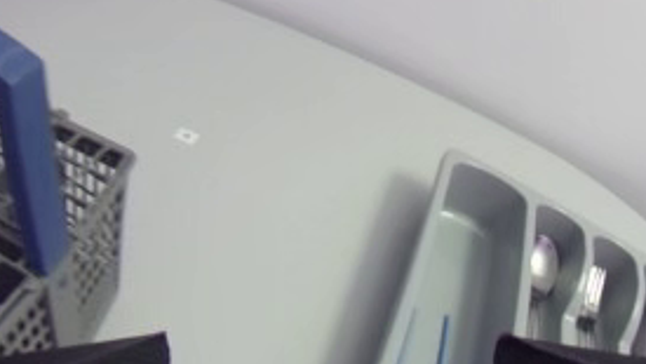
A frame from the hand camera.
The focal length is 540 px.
Question: Which has the larger depth value, pixel (487, 160) or the drawer organizer at (475, 273)?
Answer: pixel (487, 160)

Question: Could you tell me how far apart the drawer organizer at (475, 273) and pixel (550, 163) really are?
Answer: 263 mm

Question: I need the depth offset of pixel (449, 3) relative to pixel (125, 273), please.
Answer: 258 mm

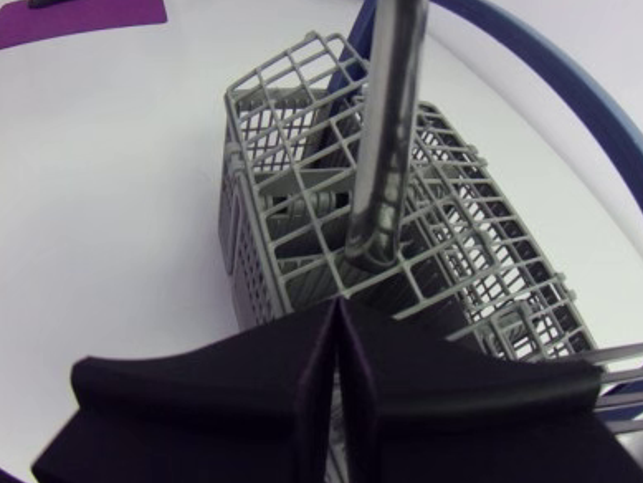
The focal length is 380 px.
Question: Which has the larger depth value, pixel (68, 25) or pixel (290, 10)?
Answer: pixel (290, 10)

Question: Could you tell me how far apart pixel (518, 62) and pixel (354, 70) really are?
Answer: 556 mm

Question: I need the depth offset of pixel (518, 62) relative to pixel (354, 70), please.
Answer: 371 mm

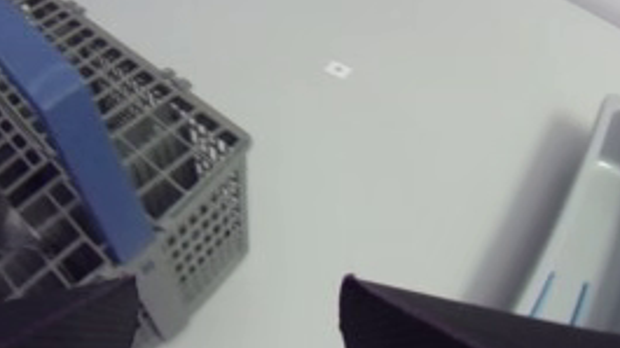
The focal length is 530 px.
Question: Which has the larger depth value, the organizer at (618, 190) or the basket at (186, 202)?
Answer: the organizer

Question: Could you tell me how far apart the basket at (186, 202) and pixel (251, 323) really are?
Answer: 122 mm

Question: I need the depth offset of pixel (405, 1) relative to pixel (251, 323), please.
Answer: 189 mm

